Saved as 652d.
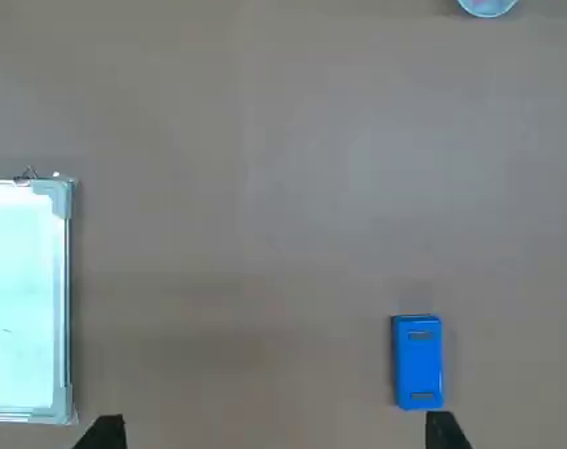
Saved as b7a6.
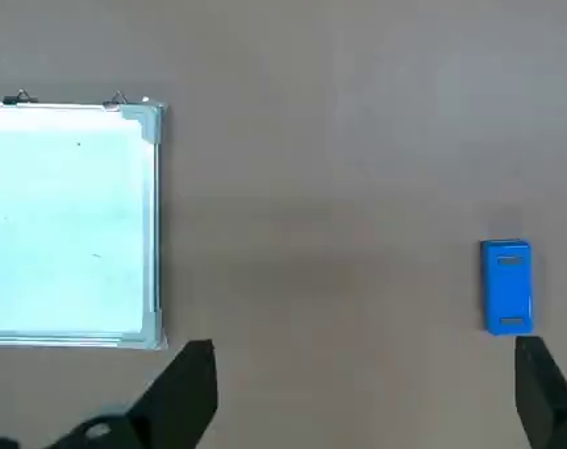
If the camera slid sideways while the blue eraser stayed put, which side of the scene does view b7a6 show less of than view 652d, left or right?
Right.
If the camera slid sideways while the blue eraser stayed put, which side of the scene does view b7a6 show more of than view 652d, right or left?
Left.
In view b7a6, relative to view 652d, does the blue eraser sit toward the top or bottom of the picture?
Top.
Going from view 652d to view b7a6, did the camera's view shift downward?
Yes.
